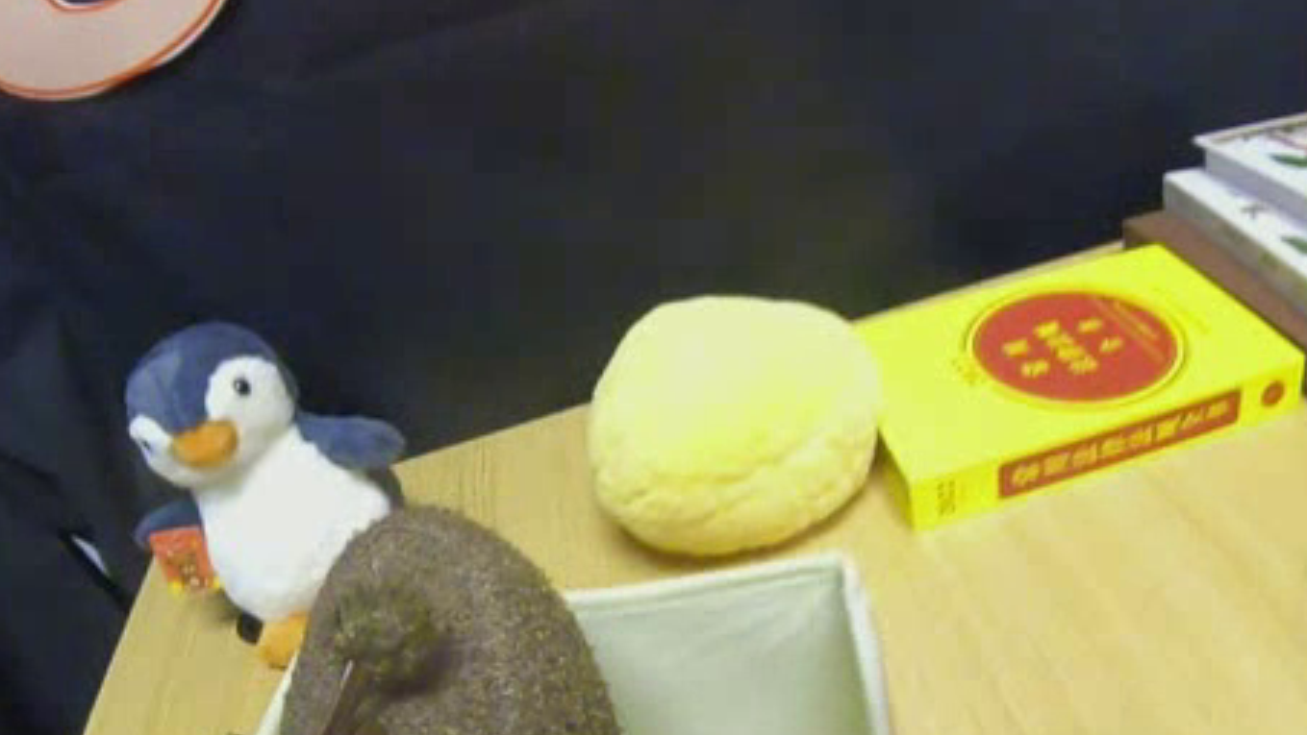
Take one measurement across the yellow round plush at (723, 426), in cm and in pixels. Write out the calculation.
Actual size ≈ 15.6 cm
Edges: (587, 426), (878, 426)
Apparent size = 878 − 587 = 291 px
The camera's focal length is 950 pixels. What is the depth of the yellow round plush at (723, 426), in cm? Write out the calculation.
Depth = focal length × actual size ÷ apparent size = 950 × 15.6 ÷ 291 = 50.9 cm
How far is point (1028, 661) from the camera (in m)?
0.388
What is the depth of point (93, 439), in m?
0.889
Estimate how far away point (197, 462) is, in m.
0.507
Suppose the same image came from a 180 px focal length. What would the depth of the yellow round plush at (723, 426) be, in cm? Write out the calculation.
Depth = focal length × actual size ÷ apparent size = 180 × 15.6 ÷ 291 = 9.6 cm
